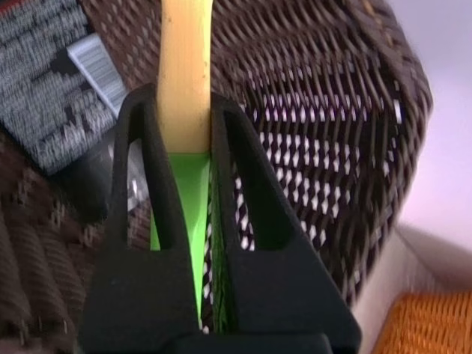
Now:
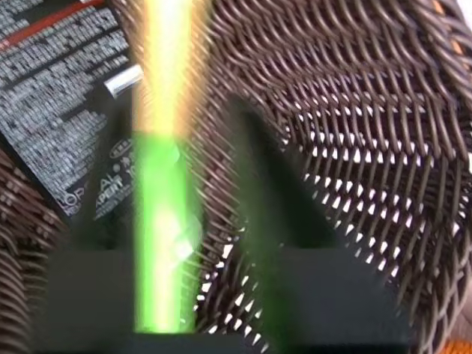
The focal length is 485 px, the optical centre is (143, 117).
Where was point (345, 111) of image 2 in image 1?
[288, 74]
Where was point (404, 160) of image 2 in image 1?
[342, 114]
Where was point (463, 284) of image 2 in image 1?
[392, 216]
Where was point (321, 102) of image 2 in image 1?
[268, 68]
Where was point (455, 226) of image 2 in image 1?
[386, 168]
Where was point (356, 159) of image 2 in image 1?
[302, 116]
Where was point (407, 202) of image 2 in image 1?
[346, 149]
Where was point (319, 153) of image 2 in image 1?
[271, 114]
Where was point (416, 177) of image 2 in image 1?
[352, 127]
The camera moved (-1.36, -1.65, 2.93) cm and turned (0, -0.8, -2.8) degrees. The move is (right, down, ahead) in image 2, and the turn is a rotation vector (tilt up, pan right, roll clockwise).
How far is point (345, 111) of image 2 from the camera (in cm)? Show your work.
Match in image 1: (288, 74)
Lens distortion: small
Without the rotation = (288, 74) rotated by (0, 0.8, 2.8) degrees = (297, 81)
Parallax in x = 297 - 345 = -48 px
Pixels from centre = 297 - 143 = 154 px
Depth = (focal length * move right - pixels from centre * move ahead) / parallax = (485 * (-1.36) - 154 * 2.93) / (-48) = (-659.6 - 451.22) / (-48) = -1110.82 / (-48) = 23.1 cm
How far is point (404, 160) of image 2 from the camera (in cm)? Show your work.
Match in image 1: (342, 114)
Lens distortion: small
Without the rotation = (342, 114) rotated by (0, 0.8, 2.8) degrees = (350, 124)
Parallax in x = 350 - 404 = -54 px
Pixels from centre = 350 - 143 = 207 px
Depth = (focal length * move right - pixels from centre * move ahead) / parallax = (485 * (-1.36) - 207 * 2.93) / (-54) = (-659.6 - 606.51) / (-54) = -1266.11 / (-54) = 23.4 cm
